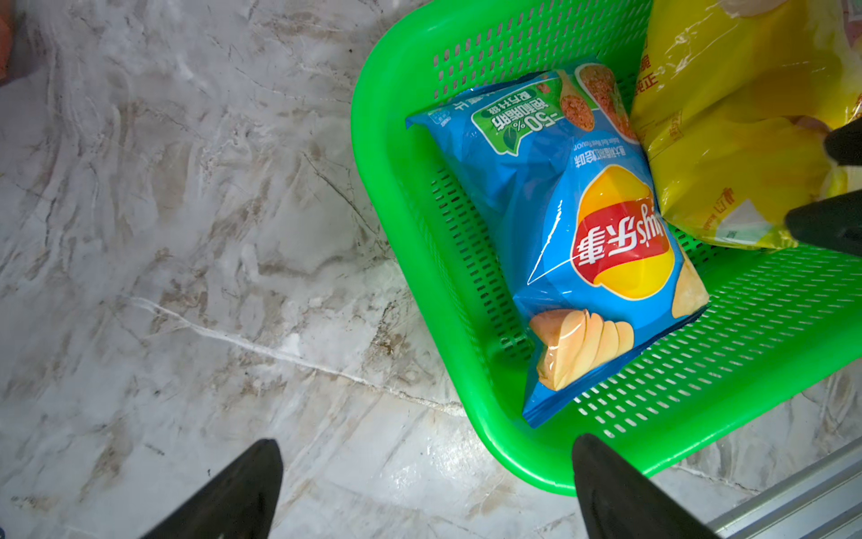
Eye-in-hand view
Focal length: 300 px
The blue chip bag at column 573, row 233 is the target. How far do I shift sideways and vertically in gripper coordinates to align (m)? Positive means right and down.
0.083, -0.031
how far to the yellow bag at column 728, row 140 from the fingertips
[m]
0.218
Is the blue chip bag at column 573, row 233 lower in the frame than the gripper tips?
no
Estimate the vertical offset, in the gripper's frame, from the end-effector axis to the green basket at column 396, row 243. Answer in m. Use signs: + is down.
-0.032
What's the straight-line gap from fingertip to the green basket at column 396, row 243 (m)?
0.092
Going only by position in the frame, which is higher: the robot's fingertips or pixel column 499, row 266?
pixel column 499, row 266
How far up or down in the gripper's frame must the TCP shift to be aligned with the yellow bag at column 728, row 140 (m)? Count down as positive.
-0.076
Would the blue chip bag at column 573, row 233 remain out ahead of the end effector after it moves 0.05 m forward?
yes
